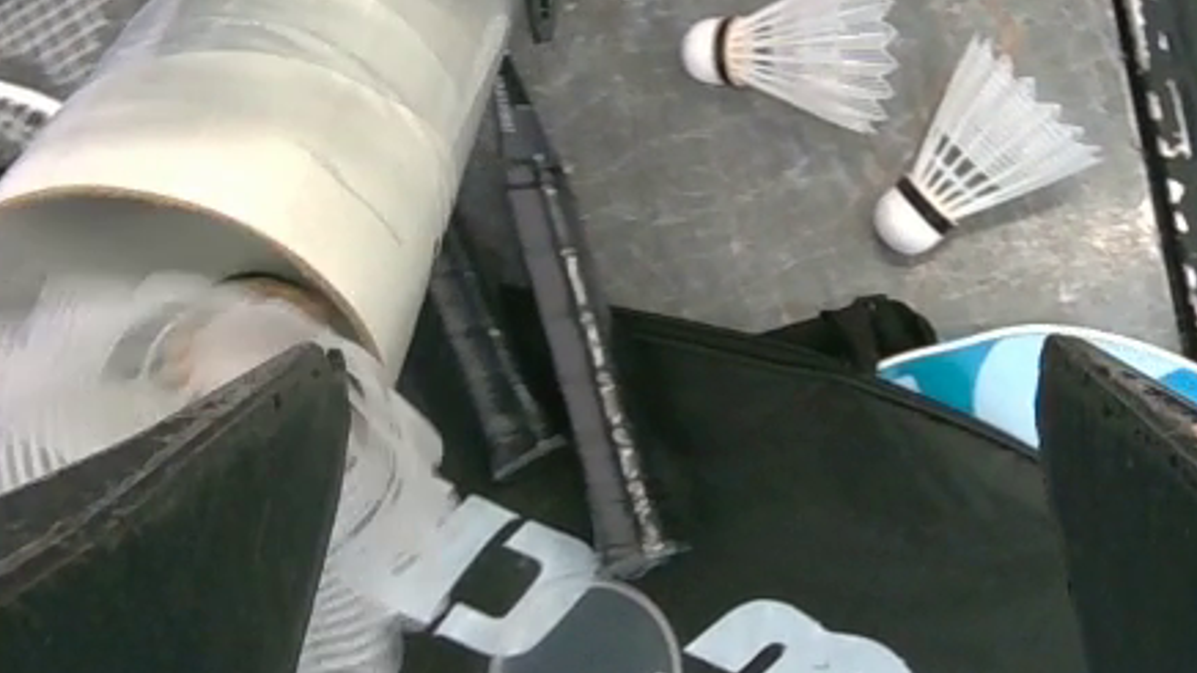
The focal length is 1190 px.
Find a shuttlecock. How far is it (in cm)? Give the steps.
Position in the image: (1003, 146)
Edges: (894, 248), (1036, 99)
Apparent size = √((1036 - 894)² + (248 - 99)²) = 206 px
Actual size ≈ 7.5 cm
Distance from the camera = focal length · actual size / apparent size = 1190 · 7.5 / 206 = 43.3 cm
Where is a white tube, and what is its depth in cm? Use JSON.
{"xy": [259, 144], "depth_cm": 17.0}
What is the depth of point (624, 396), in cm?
41.9
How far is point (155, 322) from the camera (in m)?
0.17
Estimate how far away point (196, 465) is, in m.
0.10
